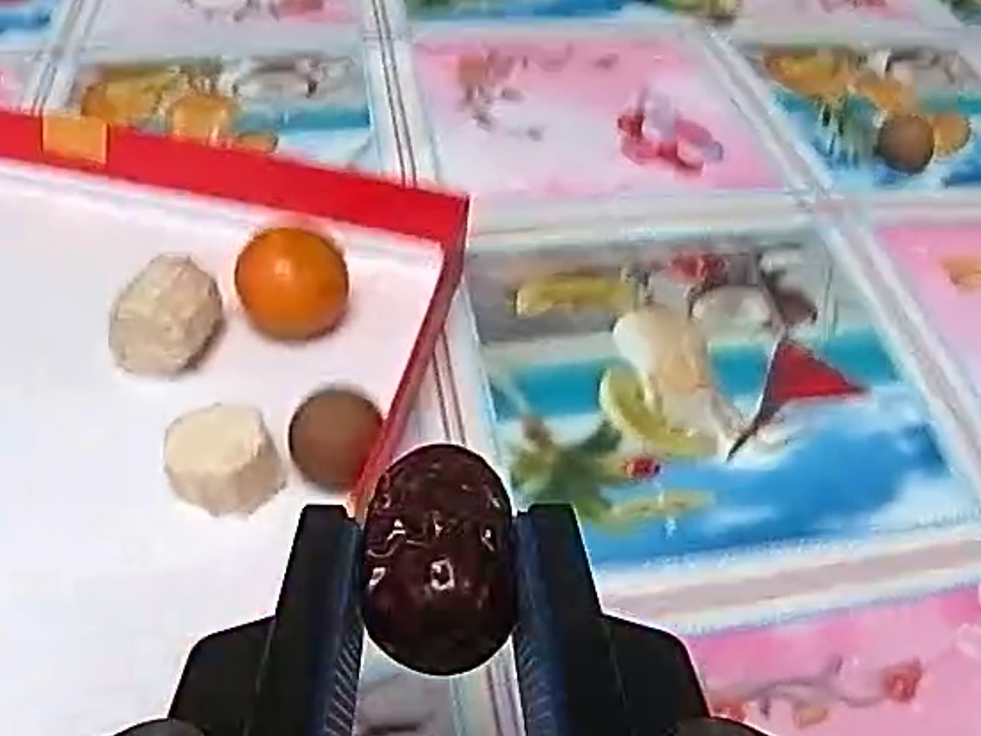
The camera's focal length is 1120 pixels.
(1) Which is closer: the wrinkly dark red date, the red box? Answer in a sentence.
Solution: Of the wrinkly dark red date and the red box, the lower depth value goes to the wrinkly dark red date.
(2) Tell me how long the wrinkly dark red date is, end to end. [m] Answer in a sentence.
Solution: Judging from the image, the wrinkly dark red date is about 0.026 m long.
(3) how wide would u say the wrinkly dark red date is
[m] Answer in a sentence.
Solution: A grasp on the wrinkly dark red date requires a jaw opening of about 0.016 m.
(4) Depth to the round brown fruit, please. [m] Answer in a sentence.
Solution: The distance between the camera and the round brown fruit comes out to 0.285 m.
